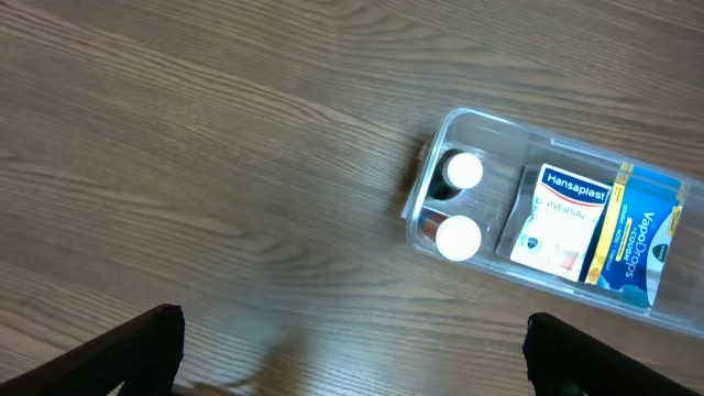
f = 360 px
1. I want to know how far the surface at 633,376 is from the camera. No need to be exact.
approx. 6 centimeters
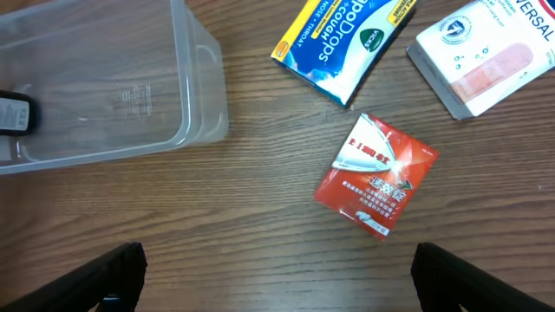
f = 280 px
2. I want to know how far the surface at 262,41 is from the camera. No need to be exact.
approx. 29 centimeters
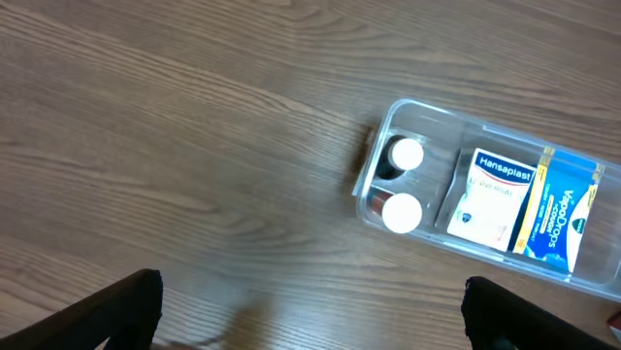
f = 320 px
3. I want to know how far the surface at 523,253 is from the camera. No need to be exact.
approx. 37 centimeters
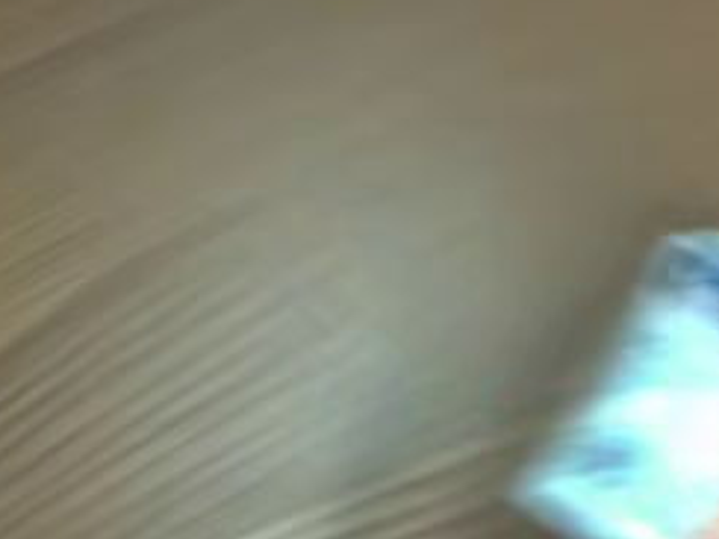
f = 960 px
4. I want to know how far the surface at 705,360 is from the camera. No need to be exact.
approx. 32 centimeters
